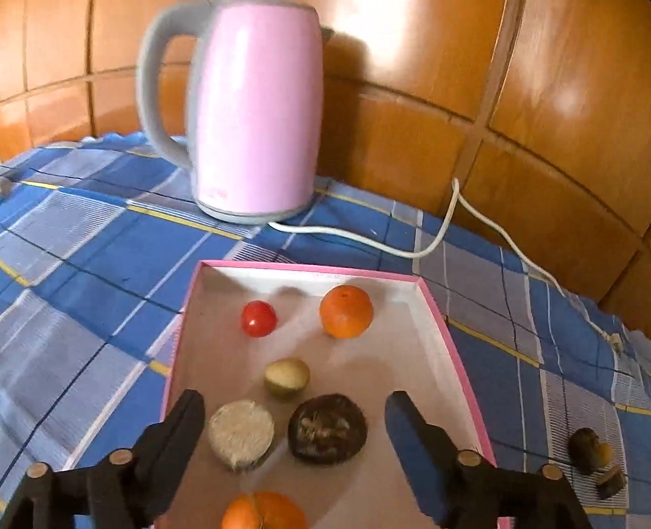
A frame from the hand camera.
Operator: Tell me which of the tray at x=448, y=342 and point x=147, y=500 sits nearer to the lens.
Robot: point x=147, y=500
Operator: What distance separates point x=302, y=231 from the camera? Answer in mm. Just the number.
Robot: 325
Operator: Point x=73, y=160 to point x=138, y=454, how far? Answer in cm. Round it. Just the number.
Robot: 63
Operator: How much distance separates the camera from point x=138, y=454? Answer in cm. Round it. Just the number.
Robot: 6
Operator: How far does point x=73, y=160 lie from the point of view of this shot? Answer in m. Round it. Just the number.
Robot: 0.44
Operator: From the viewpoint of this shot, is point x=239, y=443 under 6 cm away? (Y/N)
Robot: N
